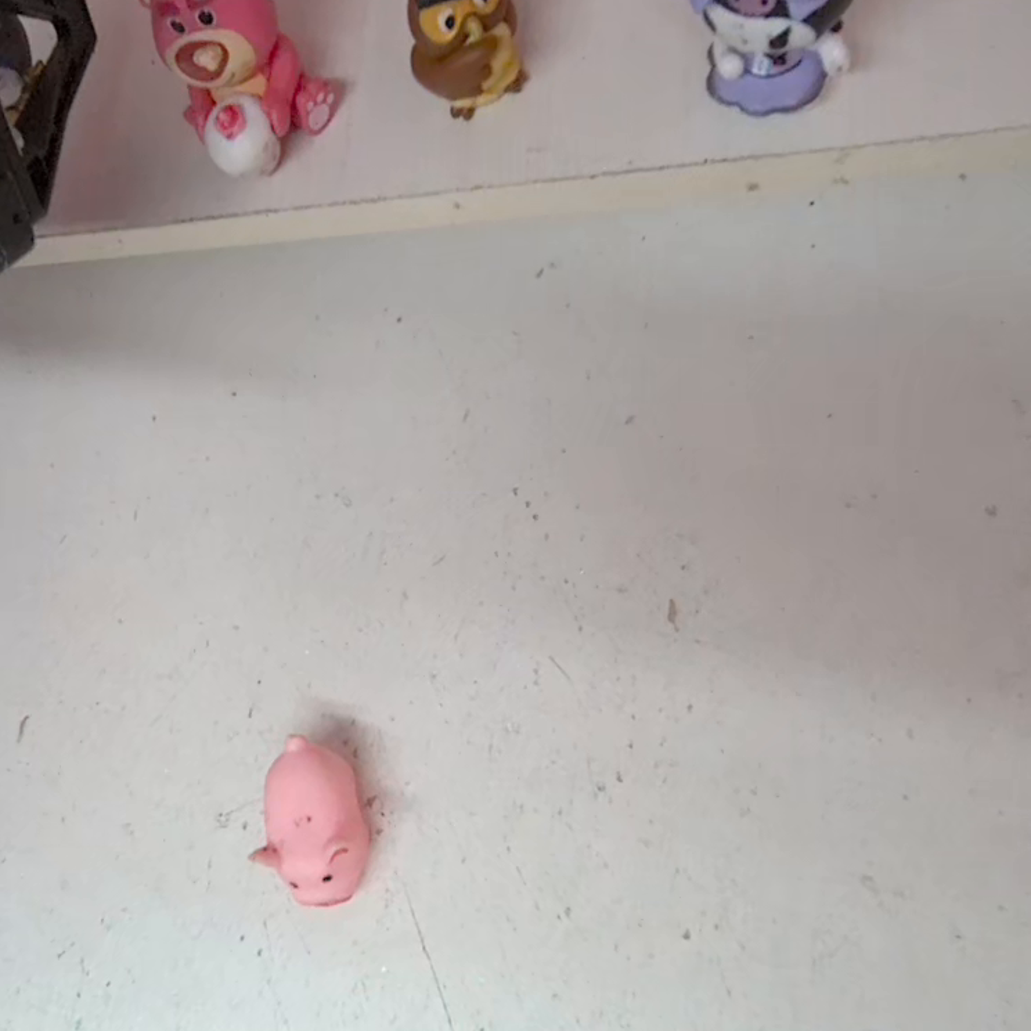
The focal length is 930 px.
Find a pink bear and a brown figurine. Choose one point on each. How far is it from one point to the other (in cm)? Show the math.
Pink bear: pixel (224, 46), depth ~ 27.1 cm
Brown figurine: pixel (460, 25), depth ~ 25.5 cm
Difference in the image plane ~ 6.7 cm
Depth difference = 27.1 - 25.5 = 1.6 cm
Straight-line distance = sqrt(difference in the image plane**2 + depth difference**2) = sqrt(6.7**2 + 1.6**2) = 6.9 cm
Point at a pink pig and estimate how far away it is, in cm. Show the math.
Position in the image: (314, 828)
Edges: (264, 814), (376, 834)
Size in pixels = sqrt((376 - 264)**2 + (834 - 814)**2) = 114 px
True size ~ 3.6 cm
Depth = focal length * true size / size in pixels = 930 * 3.6 / 114 = 29.4 cm
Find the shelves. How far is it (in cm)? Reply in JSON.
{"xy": [979, 67], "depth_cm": 23.7}
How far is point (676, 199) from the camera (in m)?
0.270
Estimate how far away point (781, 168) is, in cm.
25.3
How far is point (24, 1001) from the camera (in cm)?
34.0
